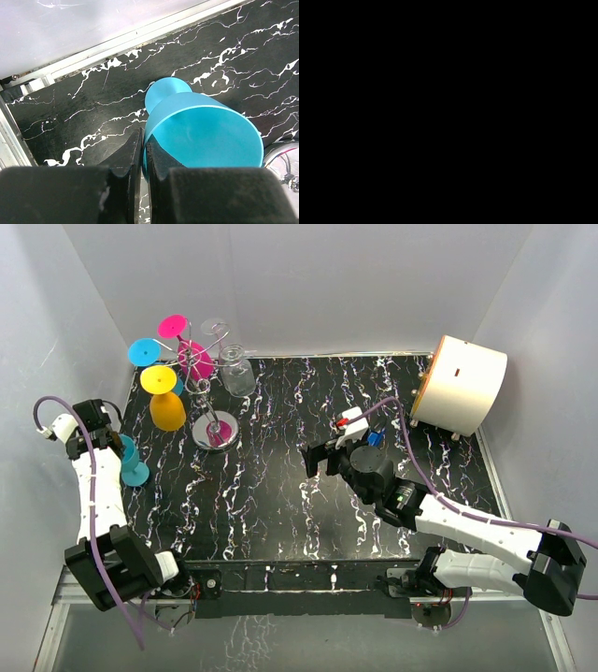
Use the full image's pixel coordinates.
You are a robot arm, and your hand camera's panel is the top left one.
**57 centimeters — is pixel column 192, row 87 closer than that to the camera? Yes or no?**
Yes.

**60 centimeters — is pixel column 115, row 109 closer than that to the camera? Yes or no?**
Yes.

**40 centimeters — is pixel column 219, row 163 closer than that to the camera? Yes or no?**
Yes.

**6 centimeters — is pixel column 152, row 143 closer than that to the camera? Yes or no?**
No.

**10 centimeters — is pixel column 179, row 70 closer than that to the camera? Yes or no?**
No.

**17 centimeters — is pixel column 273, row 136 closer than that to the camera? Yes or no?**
No.

